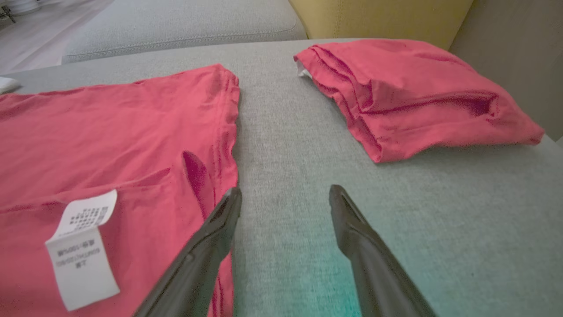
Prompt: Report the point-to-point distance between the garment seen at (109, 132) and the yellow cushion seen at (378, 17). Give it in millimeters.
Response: roughly 471 mm

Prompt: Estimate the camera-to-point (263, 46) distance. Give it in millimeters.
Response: roughly 294 mm

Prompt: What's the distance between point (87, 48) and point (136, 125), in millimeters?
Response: roughly 429 mm

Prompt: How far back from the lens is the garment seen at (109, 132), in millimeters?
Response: roughly 167 mm

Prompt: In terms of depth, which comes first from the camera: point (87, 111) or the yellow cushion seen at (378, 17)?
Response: point (87, 111)

